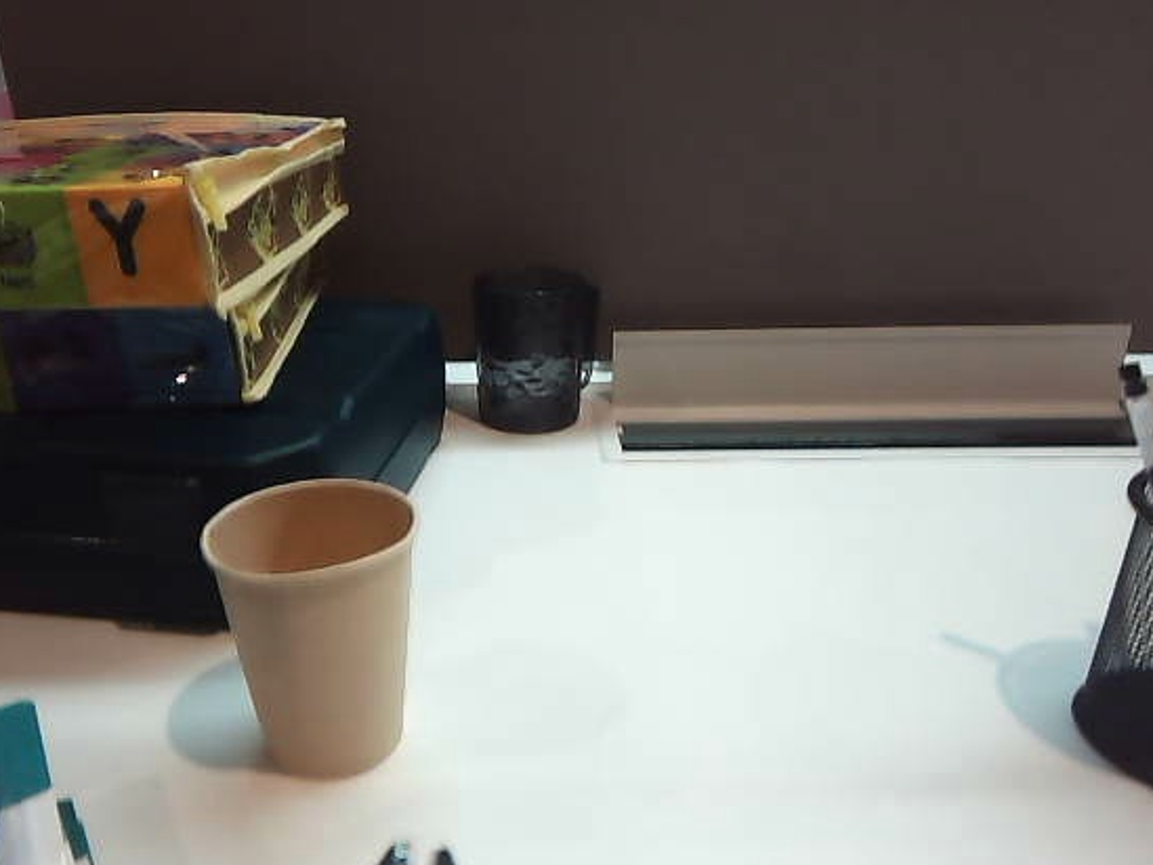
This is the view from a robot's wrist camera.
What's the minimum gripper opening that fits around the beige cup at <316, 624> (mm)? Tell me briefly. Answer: It's about 62 mm across.
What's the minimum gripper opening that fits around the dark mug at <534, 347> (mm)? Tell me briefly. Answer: It's about 84 mm across.
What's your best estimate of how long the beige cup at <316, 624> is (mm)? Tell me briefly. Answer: It's about 111 mm long.
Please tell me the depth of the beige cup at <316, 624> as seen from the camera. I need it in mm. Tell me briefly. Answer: It's roughly 319 mm from the lens.
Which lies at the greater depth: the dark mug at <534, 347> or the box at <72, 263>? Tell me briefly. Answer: The dark mug.
